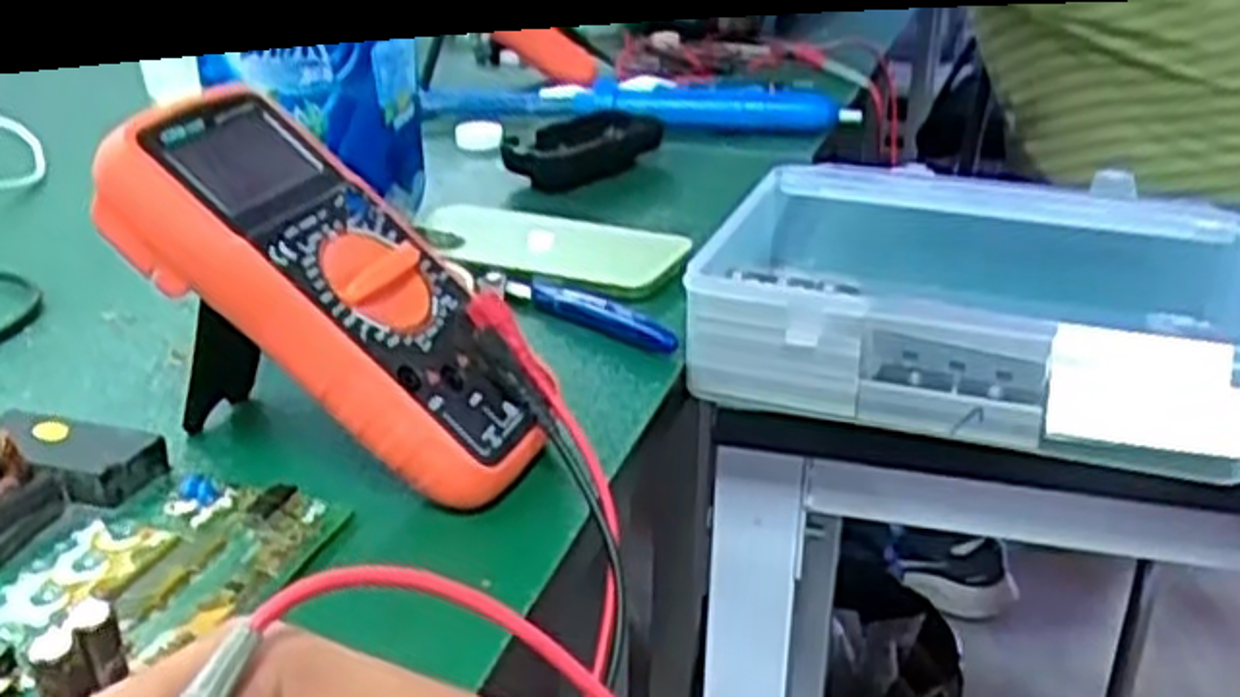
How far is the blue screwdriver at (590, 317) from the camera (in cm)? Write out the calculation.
Edges: (487, 271), (679, 345)
True span across the view ≈ 9.2 cm
Span in the image = √((679 − 487)² + (345 − 271)²) = 206 px
Focal length ≈ 1260 px
Distance from the camera = focal length × true span ÷ span in the image = 1260 × 9.2 ÷ 206 = 56.3 cm
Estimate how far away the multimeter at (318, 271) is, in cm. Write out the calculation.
Edges: (120, 123), (525, 472)
True span across the view ≈ 18.2 cm
Span in the image = √((525 − 120)² + (472 − 123)²) = 535 px
Distance from the camera = focal length × true span ÷ span in the image = 1260 × 18.2 ÷ 535 = 42.9 cm
